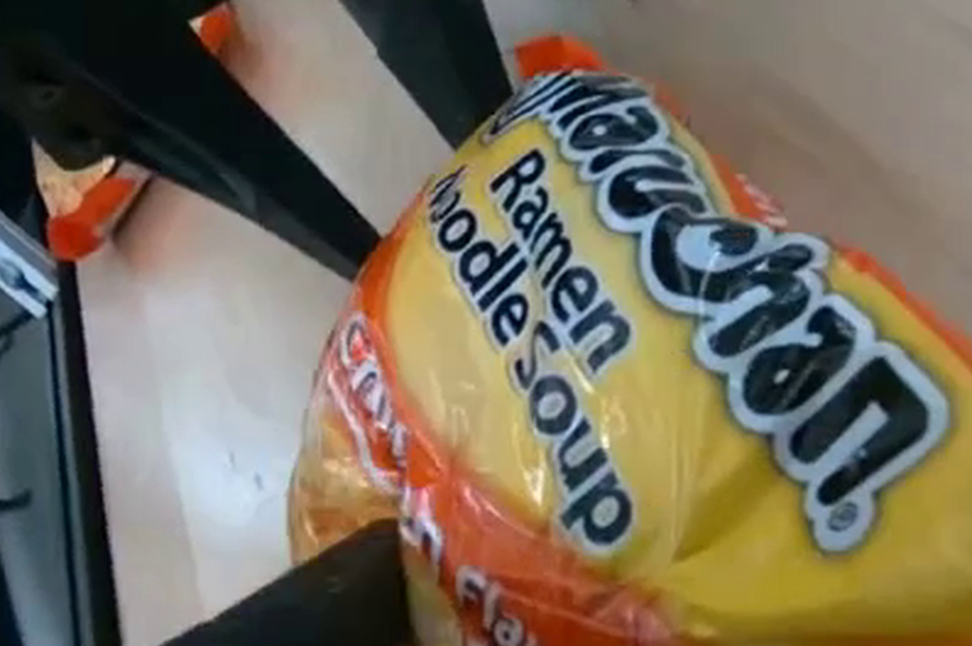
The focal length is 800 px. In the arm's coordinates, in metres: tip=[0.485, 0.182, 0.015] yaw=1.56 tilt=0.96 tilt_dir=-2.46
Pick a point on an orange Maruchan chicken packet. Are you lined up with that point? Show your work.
Orange Maruchan chicken packet: pixel (789, 573)
Where the gripper would land if it went straight down: (632, 554)
Gap right in the picture ≈ 0.036 m
Gap up in the picture ≈ -0.008 m
Picture right, in the arm's axes = (cos(yaw), sin(yaw)) = (cos(1.56), sin(1.56)) = (0.011, 1.000)
Picture up, in the arm's axes = (-sin(yaw), cos(yaw)) = (-1.000, 0.011)
Move = gap right * picture right + gap up * picture up = 0.036 * (0.011, 1.000) + (-0.008) * (-1.000, 0.011) = (0.008, 0.036) m
Goal = tip + move = (0.485, 0.182) + (0.008, 0.036) = (0.493, 0.218) m
Distance to move = sqrt(0.008^2 + 0.036^2) = 0.037 m
Lined up (within 0.02 m)? 0.037 >= 0.02, so no
